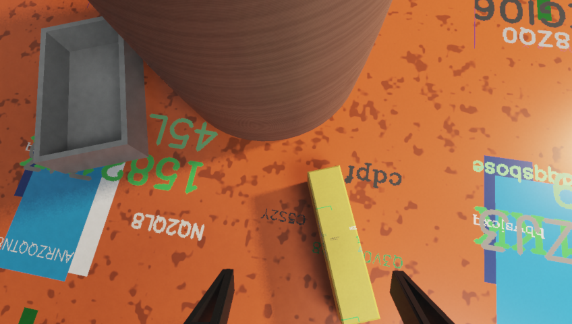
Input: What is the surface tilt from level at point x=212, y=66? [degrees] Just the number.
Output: 88
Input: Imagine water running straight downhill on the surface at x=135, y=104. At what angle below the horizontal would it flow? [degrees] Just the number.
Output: 90
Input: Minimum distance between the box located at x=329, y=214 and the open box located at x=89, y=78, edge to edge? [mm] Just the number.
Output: 101
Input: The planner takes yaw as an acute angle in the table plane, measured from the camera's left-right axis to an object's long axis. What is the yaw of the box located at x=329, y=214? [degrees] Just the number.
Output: 79
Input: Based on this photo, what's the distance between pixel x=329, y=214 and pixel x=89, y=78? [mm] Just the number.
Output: 185
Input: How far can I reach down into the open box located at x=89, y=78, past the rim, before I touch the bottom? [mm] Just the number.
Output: 20
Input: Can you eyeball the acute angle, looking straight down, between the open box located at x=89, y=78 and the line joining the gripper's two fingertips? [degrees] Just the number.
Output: 79
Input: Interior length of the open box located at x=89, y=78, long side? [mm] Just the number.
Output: 86
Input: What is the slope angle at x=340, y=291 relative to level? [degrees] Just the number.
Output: 1
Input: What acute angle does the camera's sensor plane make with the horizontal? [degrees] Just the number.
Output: 17
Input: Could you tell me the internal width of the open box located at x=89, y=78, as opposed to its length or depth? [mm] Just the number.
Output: 47
